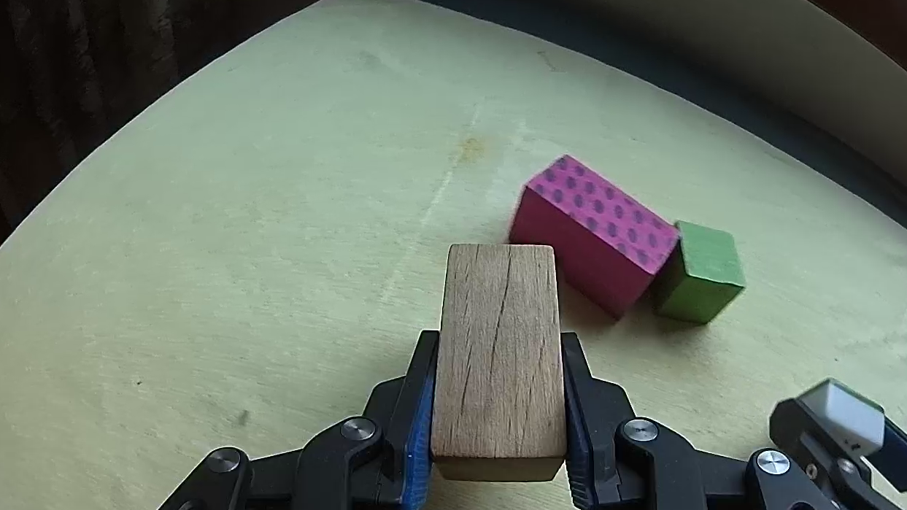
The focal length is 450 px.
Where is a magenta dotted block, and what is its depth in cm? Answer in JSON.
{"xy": [610, 244], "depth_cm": 15.2}
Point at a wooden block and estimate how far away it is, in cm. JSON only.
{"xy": [496, 426], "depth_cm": 8.8}
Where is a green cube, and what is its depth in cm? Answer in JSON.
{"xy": [699, 278], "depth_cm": 15.2}
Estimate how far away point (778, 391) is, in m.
0.156
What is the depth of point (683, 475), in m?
0.064
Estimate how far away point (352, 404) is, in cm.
12.5
